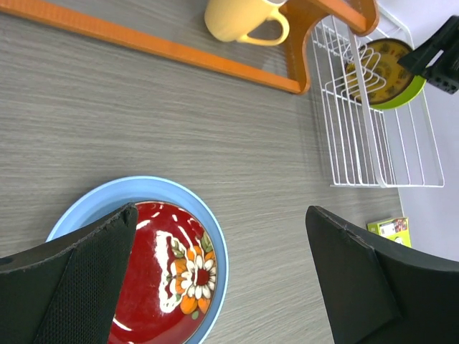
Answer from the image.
Operator: Looking at this shot, is the dish rack @ (376,159) on the right side of the fingertips?
Robot: yes
Operator: If a person carried the dish rack @ (376,159) to the blue plate @ (107,197), would they be moving it farther from the camera or closer to the camera?
Robot: closer
Operator: The dish rack @ (376,159) is fixed in place; which horizontal direction should the blue plate @ (107,197) be shifted to reach it?
Robot: right
Operator: Tell me whether the red plate @ (169,282) needs to go down or up in the image to reach the blue plate @ (107,197).
Robot: up
Operator: Assuming the gripper stays put, which way should the red plate @ (169,282) be moved to align with it? Answer left or right.
Robot: right
Operator: quick depth q: does the red plate @ (169,282) need to go farther from the cam or closer to the cam to get to the dish rack @ (376,159)?
Robot: farther
Operator: Considering only the image's vertical axis, to reach the dish rack @ (376,159), which way does the red plate @ (169,282) need to move?
Robot: up
